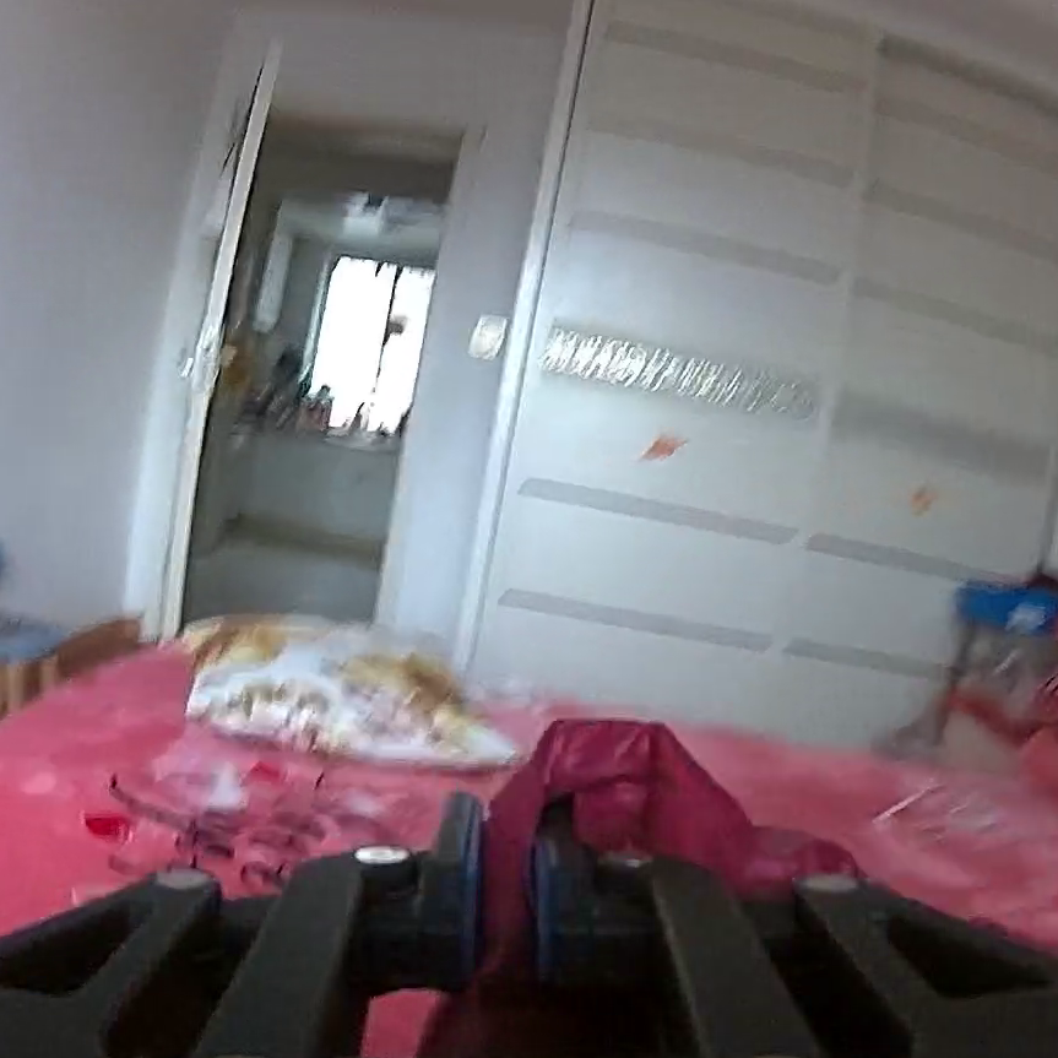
Is a left pan the correct fix for the open doorway being off-centre? Answer: yes
Pushing the open doorway from its right side in the image, would it travel toward the edge or the middle of the photo? Answer: the edge
